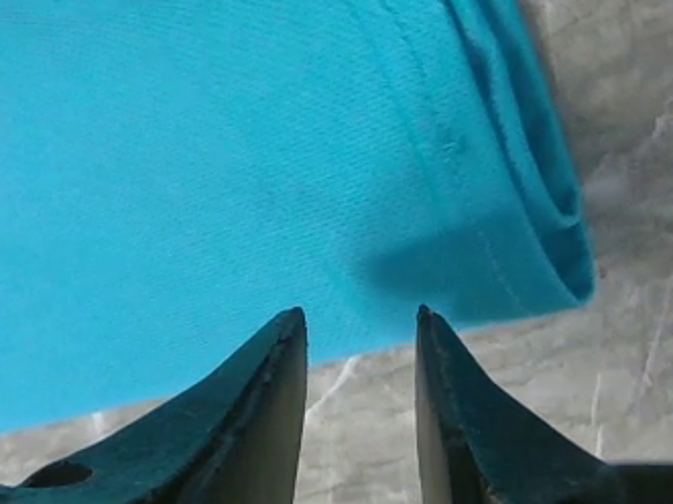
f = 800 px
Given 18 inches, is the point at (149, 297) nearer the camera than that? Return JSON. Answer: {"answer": true}
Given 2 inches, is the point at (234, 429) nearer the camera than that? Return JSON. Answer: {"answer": false}
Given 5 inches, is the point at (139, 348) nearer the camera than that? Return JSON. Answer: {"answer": false}
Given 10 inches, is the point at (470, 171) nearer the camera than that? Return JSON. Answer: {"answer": true}
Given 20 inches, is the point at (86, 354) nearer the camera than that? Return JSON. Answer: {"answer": true}
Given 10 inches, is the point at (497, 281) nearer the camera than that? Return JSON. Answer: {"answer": true}
